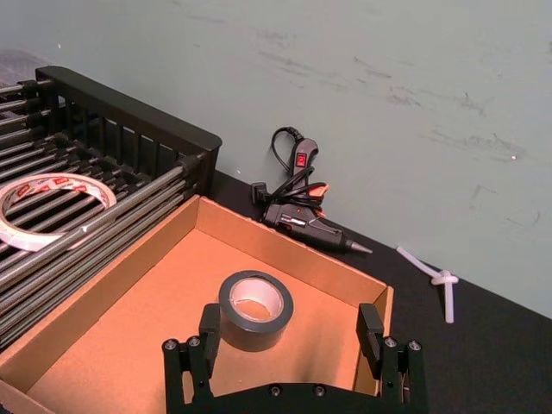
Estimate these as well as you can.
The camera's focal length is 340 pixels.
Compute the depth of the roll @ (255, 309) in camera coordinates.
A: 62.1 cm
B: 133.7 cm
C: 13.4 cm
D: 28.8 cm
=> D: 28.8 cm
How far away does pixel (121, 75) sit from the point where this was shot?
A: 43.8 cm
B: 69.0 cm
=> A: 43.8 cm
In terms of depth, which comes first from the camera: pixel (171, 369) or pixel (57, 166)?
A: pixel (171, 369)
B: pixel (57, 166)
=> A: pixel (171, 369)
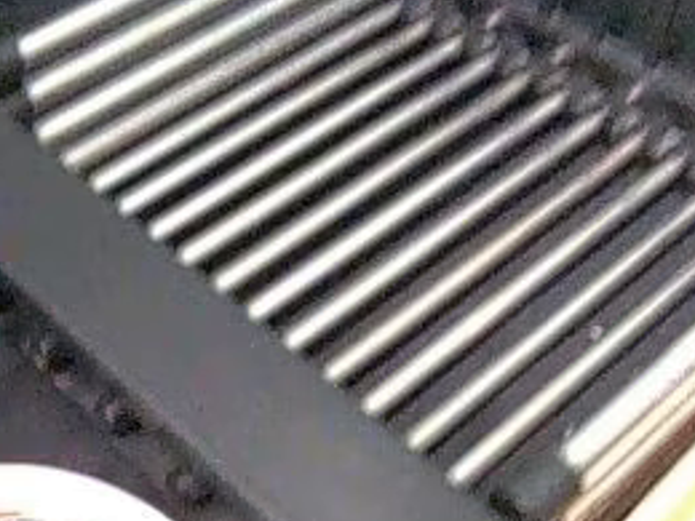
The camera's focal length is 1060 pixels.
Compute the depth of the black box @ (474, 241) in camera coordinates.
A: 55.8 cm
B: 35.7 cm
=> B: 35.7 cm
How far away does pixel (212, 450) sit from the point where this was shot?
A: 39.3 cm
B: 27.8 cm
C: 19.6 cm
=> C: 19.6 cm
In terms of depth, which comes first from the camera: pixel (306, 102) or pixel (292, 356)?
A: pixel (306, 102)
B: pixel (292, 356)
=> B: pixel (292, 356)
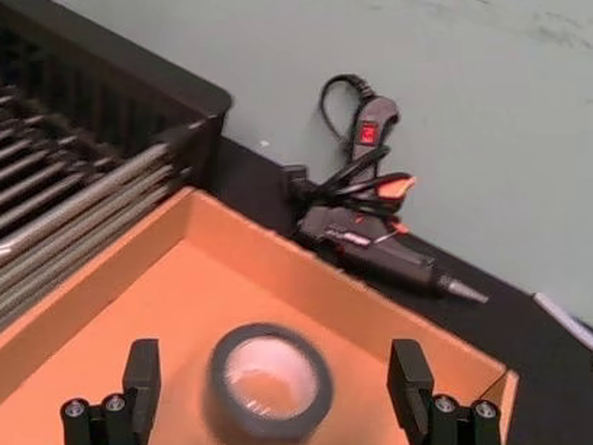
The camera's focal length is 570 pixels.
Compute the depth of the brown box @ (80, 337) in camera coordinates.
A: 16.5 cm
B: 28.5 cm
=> B: 28.5 cm
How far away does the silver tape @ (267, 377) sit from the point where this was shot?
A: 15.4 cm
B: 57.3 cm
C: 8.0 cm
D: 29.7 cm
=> D: 29.7 cm
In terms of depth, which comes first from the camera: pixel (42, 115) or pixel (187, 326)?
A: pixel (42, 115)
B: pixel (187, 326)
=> B: pixel (187, 326)
